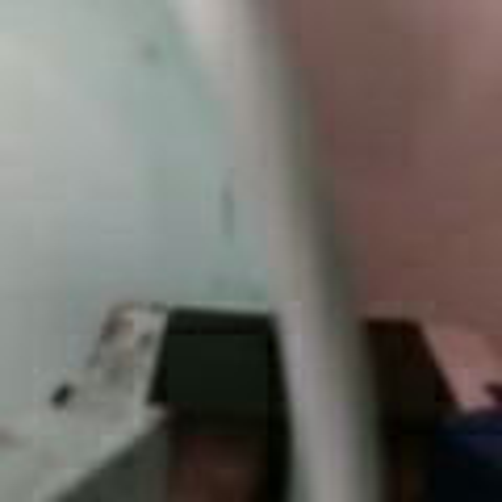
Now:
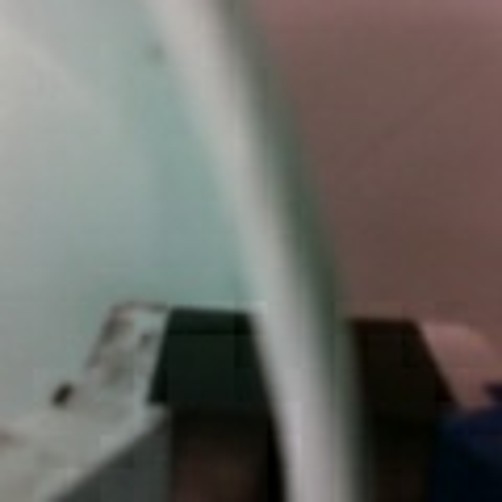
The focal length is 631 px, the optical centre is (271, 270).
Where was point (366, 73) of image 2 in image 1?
[387, 162]
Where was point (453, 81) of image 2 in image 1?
out of view
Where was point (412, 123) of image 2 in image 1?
[454, 247]
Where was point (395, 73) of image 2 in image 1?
[433, 165]
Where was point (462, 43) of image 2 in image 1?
out of view
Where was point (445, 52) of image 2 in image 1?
out of view
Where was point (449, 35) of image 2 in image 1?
out of view
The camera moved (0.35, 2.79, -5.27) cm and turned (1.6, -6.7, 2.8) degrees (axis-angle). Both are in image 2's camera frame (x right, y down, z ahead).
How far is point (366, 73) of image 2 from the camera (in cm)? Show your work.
Same point in image 1: (387, 162)
Lens distortion: small
Corrected for the turn = (387, 162) rotated by (-1.6, 6.7, -2.8) degrees = (459, 170)
Parallax in y = 170 − 73 = 97 px
Pixels from centre = 170 − 270 = -100 px
Depth = (focal length × move down − pixels from centre × move ahead) / parallax = (631 × 2.79 − (-100) × (-5.27)) / 97 = (1760.49 − 527) / 97 = 1233.49 / 97 = 12.7 cm
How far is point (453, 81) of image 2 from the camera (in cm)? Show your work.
Same point in image 1: out of view, so can't triangulate
Depth ≈ 12.9 cm
